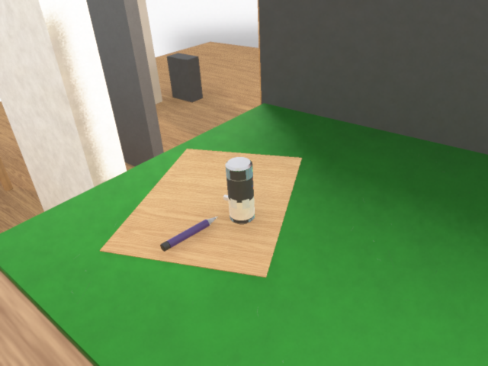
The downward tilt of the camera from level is 31 degrees.
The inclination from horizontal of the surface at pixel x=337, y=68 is 90 degrees.
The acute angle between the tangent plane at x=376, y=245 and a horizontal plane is 0 degrees.
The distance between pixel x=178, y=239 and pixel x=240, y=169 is 0.182 metres.
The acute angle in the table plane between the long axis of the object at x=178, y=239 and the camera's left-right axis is 43 degrees.
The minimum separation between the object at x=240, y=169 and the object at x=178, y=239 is 0.025 metres.
